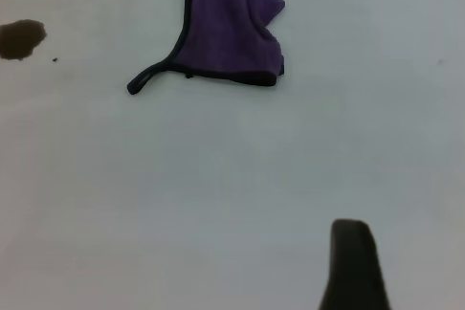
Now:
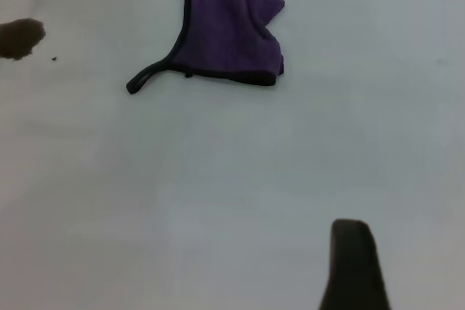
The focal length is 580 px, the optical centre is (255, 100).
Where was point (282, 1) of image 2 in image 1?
[282, 1]
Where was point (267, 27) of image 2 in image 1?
[267, 27]
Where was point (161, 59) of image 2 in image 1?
[161, 60]
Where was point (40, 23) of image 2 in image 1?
[41, 24]
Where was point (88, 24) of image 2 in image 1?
[89, 25]
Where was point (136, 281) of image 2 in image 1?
[137, 281]
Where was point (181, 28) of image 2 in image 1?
[181, 28]
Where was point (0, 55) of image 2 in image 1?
[1, 56]
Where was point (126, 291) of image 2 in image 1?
[127, 291]
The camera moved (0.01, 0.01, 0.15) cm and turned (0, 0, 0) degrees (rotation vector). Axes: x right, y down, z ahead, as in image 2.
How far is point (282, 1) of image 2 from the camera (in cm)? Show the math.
In image 1: (282, 1)
Lens distortion: small
With the camera's turn undone = (282, 1) rotated by (0, 0, 0) degrees = (282, 1)
Parallax in x = 282 − 282 = 0 px, too small to triangulate
Depth ≈ 60.5 cm
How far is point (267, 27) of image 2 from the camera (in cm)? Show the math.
In image 1: (267, 27)
Lens distortion: small
With the camera's turn undone = (267, 27) rotated by (0, 0, 0) degrees = (267, 27)
Parallax in x = 267 − 267 = 0 px, too small to triangulate
Depth ≈ 59.2 cm
